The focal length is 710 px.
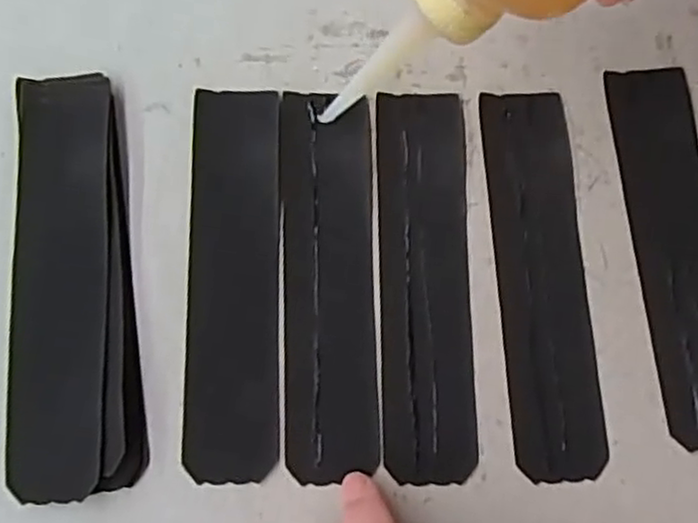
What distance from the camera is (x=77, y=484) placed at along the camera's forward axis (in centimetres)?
23.1

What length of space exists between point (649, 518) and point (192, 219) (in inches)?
7.39

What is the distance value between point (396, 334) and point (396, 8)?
128mm

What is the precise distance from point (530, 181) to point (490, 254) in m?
0.032

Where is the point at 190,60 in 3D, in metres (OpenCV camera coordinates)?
(-0.060, -0.077, 0.272)

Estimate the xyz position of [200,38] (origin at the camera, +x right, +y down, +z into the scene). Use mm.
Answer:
(-57, -86, 274)

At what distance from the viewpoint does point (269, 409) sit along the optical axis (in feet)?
0.804

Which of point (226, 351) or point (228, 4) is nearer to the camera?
point (226, 351)

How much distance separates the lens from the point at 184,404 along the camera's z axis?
0.243 m

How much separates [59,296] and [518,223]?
6.51 inches

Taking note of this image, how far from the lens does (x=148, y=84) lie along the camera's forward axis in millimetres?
269

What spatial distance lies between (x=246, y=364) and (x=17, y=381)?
0.077m

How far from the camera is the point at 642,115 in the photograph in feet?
0.883

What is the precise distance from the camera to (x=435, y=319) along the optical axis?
0.821 feet

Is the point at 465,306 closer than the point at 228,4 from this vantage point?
Yes

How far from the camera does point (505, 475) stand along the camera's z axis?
0.240 meters

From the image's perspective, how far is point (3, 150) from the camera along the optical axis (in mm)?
262

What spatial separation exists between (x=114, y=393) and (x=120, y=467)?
0.079 ft

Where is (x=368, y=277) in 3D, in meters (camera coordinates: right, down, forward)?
(0.007, 0.006, 0.254)

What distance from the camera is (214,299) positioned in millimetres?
253
